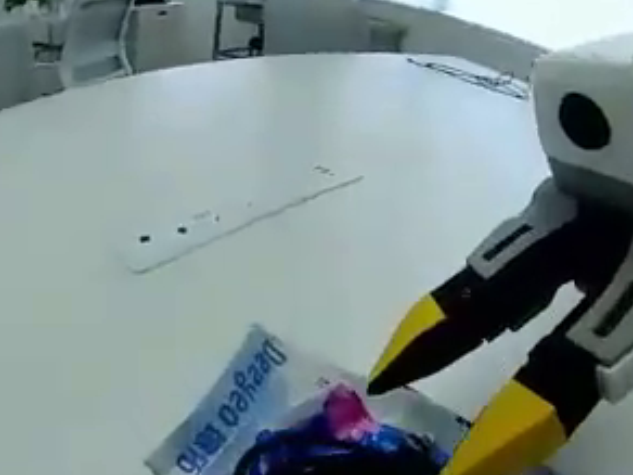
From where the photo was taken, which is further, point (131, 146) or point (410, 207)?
point (131, 146)

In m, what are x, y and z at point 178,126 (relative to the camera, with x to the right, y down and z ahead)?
(-0.187, -0.158, 0.600)

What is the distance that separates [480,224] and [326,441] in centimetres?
34.8

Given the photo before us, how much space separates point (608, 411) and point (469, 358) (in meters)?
0.117

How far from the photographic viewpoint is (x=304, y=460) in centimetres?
17.6

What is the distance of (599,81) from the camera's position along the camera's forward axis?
0.130 meters

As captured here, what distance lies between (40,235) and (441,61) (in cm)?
159.3

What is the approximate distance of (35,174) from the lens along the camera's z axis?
17.83 inches

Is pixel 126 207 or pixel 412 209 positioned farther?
pixel 412 209

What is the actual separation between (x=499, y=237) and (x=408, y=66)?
127.8 centimetres

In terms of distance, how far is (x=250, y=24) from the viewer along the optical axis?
291.7 centimetres

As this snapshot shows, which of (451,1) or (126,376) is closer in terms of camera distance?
(126,376)

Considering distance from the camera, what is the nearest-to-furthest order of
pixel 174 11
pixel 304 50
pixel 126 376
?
pixel 126 376
pixel 304 50
pixel 174 11

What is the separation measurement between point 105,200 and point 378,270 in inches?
10.49

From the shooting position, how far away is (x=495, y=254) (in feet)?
0.623

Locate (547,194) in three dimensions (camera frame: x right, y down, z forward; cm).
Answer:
(10.6, -2.4, 19.4)

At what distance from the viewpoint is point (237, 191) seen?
1.475 feet

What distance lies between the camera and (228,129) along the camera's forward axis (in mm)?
608

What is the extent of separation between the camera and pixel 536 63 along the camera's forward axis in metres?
0.154

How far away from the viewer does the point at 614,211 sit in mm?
158

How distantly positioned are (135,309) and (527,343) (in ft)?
0.950

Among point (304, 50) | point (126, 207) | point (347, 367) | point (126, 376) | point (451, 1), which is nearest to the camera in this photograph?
point (126, 376)

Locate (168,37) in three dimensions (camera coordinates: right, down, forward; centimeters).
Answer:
(-106.3, -150.1, 300.7)
